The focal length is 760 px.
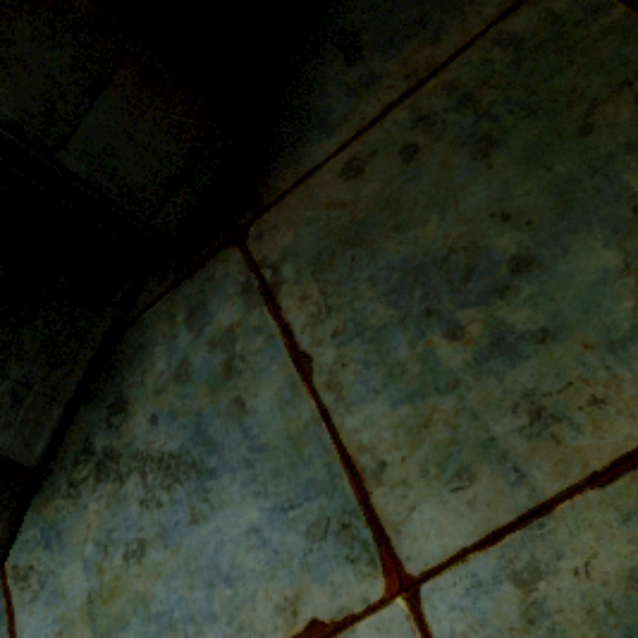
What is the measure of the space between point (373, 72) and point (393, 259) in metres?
0.62

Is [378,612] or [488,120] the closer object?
[378,612]

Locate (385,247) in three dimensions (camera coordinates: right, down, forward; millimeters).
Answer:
(158, -179, 1946)

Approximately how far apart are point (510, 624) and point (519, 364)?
52 centimetres

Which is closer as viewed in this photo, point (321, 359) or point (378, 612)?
point (378, 612)

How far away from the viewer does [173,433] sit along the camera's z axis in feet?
6.77

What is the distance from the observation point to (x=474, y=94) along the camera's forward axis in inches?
78.5

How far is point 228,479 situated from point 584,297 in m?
0.94

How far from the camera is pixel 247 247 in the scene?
2198mm

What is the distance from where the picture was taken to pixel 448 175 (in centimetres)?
194

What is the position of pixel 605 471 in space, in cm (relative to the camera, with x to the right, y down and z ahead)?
(53, 29, 148)

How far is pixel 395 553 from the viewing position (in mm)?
1620

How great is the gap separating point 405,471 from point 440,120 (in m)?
0.92

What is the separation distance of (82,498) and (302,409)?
751 millimetres

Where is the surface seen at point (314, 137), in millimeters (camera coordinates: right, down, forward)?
(-25, -525, 2232)

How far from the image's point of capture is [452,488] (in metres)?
1.61

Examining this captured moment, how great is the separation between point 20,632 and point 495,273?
5.26 ft

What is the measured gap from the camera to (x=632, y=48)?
1814 mm

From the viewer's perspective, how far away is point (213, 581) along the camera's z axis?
1815mm

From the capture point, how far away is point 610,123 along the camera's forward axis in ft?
5.80
